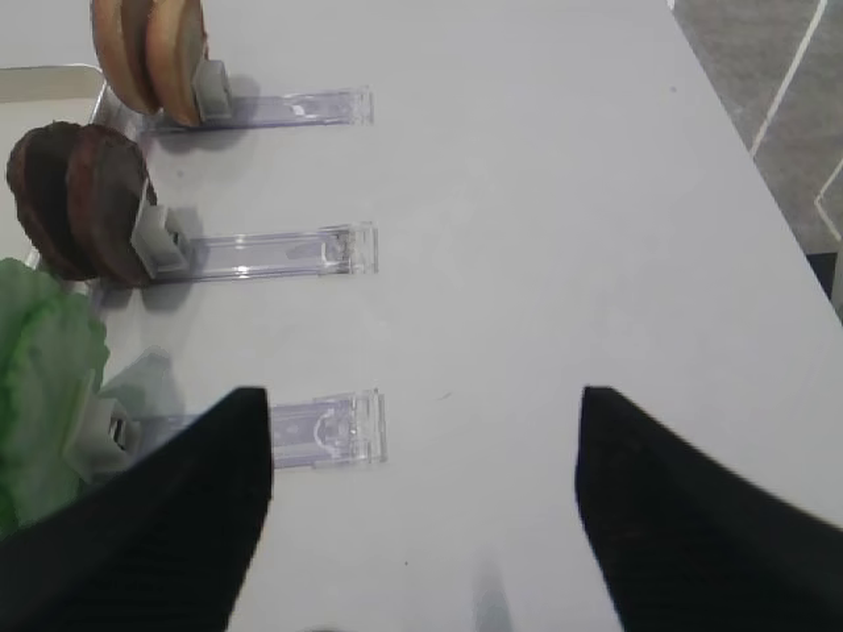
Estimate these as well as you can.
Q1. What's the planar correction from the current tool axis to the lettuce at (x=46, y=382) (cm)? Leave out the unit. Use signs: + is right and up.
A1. [-13.6, -4.8]

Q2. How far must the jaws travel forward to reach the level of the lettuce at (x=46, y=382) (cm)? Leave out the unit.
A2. 10.4

